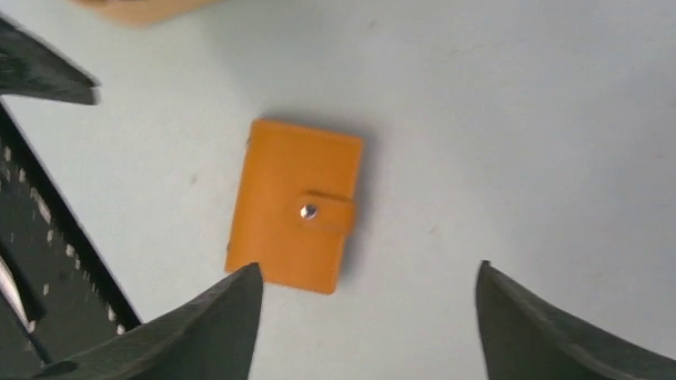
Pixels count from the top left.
Prompt: Estimate depth: the orange folding wallet. Report lengths in millimeters.
Response: 308

Prompt: How wide is the orange folding wallet, for grasping purposes? Report lengths in millimeters.
Response: 79

